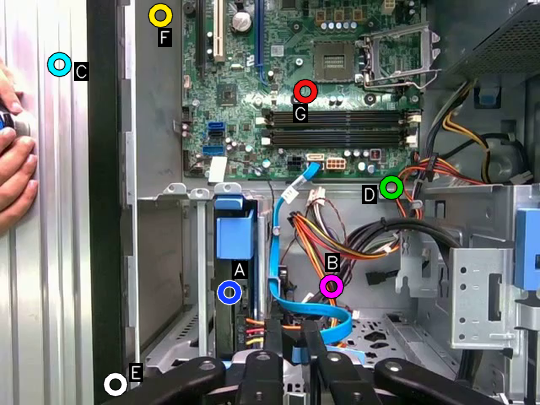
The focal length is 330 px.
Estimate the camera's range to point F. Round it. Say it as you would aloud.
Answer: thirty centimetres
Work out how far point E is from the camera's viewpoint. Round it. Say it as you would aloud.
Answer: twenty centimetres
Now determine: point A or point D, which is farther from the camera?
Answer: point D
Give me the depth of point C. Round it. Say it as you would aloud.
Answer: thirty-eight centimetres
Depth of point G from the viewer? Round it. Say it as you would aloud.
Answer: thirty-five centimetres
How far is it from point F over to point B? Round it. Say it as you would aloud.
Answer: twenty-nine centimetres
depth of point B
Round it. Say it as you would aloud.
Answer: twenty-nine centimetres
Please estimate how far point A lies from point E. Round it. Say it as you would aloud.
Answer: nine centimetres
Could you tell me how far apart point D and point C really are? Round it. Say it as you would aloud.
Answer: forty centimetres
